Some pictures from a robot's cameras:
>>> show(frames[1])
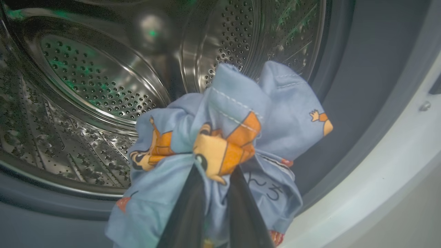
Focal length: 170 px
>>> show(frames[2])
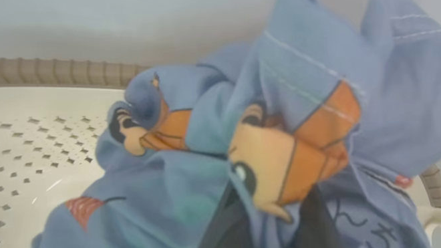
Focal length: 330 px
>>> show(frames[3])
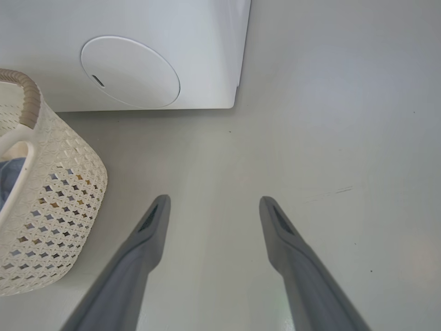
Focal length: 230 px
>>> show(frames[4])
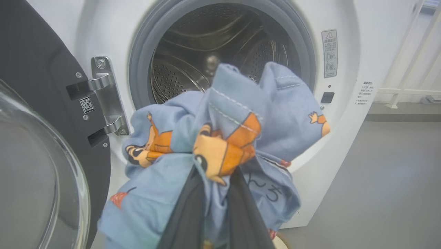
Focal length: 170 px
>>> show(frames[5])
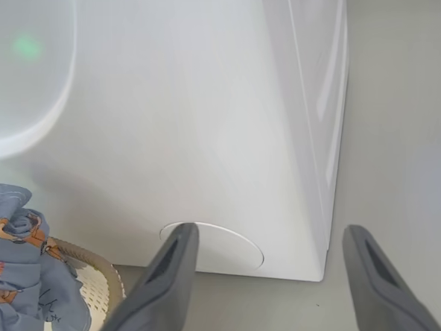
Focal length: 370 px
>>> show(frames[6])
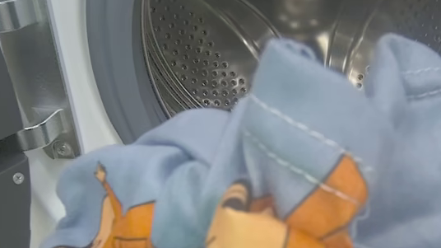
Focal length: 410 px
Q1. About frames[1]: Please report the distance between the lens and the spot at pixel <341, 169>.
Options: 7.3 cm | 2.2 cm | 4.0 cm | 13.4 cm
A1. 13.4 cm

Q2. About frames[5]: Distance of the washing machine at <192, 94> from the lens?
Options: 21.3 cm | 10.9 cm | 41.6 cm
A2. 21.3 cm

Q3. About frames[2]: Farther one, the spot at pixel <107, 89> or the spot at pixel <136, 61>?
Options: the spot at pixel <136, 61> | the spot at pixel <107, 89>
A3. the spot at pixel <136, 61>

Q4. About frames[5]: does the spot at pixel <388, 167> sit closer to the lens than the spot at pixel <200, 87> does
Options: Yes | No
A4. No

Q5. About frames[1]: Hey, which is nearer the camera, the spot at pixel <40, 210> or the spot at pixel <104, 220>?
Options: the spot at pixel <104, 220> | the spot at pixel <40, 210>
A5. the spot at pixel <40, 210>

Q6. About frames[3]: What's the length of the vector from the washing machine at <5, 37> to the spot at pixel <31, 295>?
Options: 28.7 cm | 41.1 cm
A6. 28.7 cm

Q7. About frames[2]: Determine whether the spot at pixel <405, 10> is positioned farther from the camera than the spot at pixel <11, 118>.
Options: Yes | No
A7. No

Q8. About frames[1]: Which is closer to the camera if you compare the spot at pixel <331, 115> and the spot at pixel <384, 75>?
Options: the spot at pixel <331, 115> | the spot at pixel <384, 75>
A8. the spot at pixel <384, 75>

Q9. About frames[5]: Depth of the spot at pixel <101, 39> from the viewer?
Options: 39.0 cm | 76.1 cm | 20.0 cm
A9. 20.0 cm

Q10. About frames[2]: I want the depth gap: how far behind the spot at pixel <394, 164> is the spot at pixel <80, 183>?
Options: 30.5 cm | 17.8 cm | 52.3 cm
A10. 17.8 cm

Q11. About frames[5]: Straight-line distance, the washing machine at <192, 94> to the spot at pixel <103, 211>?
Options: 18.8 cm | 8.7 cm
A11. 18.8 cm

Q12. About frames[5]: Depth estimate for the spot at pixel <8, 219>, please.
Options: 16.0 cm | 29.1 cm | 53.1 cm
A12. 29.1 cm

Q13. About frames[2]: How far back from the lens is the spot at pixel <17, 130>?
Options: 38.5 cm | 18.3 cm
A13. 18.3 cm

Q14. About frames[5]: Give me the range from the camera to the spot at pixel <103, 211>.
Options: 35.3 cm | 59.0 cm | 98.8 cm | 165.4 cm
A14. 35.3 cm

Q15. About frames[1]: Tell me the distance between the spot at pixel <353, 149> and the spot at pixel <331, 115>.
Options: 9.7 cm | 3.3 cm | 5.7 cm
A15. 3.3 cm

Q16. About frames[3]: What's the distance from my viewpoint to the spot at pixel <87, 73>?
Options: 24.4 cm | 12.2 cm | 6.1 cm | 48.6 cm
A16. 24.4 cm

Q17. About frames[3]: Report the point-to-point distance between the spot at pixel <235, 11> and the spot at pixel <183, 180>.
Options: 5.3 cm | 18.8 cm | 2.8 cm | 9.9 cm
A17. 18.8 cm

